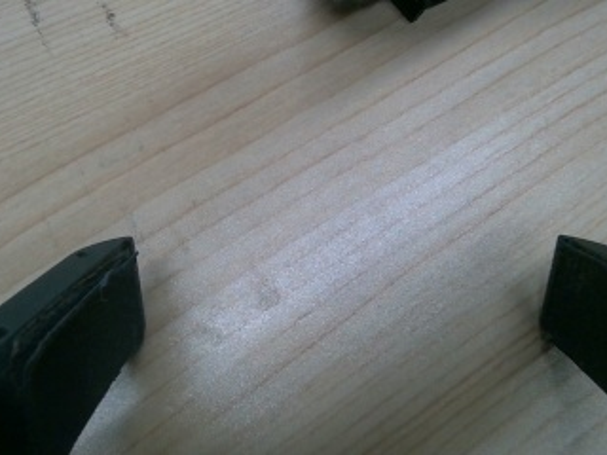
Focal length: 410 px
point (444, 232) depth value: 4.2 inches.
how much farther point (486, 139) is than point (73, 429): 2.0 inches.
point (171, 173) observed depth: 4.4 inches.
point (537, 275) ↔ point (236, 201) distance: 3.1 inches.
depth reading for point (236, 201): 4.3 inches.
distance point (73, 429) to point (486, 139): 4.6 inches.
